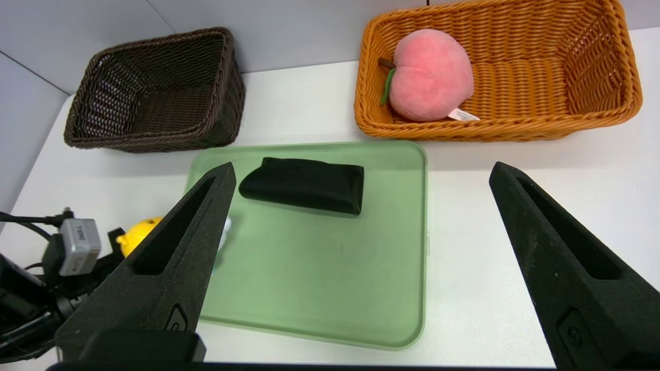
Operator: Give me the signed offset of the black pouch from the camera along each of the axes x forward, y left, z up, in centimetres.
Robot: [45.0, 3.3, 0.5]
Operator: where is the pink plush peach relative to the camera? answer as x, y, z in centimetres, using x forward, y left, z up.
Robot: [40.2, -11.9, 12.1]
